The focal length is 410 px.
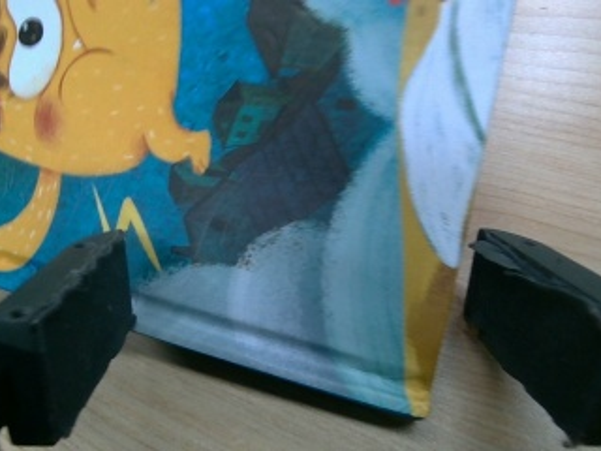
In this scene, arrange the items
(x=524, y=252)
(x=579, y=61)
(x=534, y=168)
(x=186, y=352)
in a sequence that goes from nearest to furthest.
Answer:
1. (x=524, y=252)
2. (x=186, y=352)
3. (x=534, y=168)
4. (x=579, y=61)

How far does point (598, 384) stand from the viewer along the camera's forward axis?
0.062 m

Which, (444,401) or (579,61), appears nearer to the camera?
(444,401)

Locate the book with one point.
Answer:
[280,207]

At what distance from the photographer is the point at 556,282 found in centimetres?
7.0

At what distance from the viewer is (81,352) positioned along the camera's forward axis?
0.064m

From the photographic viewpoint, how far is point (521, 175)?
127mm

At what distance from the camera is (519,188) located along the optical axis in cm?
12.5

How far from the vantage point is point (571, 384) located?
0.215 feet

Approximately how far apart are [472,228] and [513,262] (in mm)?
41

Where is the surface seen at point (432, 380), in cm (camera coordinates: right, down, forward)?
(2.8, 3.3, 8.8)

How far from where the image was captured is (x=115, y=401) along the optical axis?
3.83 inches

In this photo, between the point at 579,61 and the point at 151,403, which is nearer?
the point at 151,403

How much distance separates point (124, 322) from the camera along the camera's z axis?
81 millimetres

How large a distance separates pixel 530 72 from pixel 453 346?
10.7 centimetres

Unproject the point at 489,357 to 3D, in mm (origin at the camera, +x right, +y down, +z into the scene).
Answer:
(43, 31, 98)

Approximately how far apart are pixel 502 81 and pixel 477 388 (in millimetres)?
107
